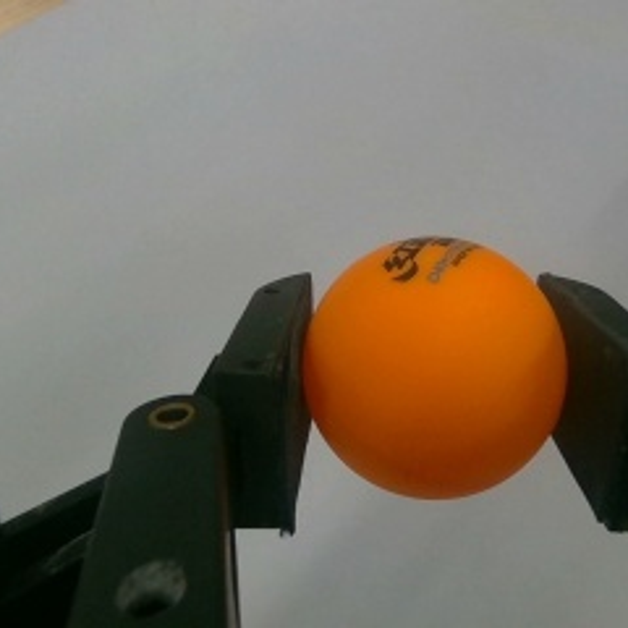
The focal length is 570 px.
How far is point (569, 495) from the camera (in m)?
0.241
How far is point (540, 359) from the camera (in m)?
0.083
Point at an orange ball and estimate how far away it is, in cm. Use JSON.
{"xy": [406, 391], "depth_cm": 7.8}
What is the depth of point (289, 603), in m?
0.204
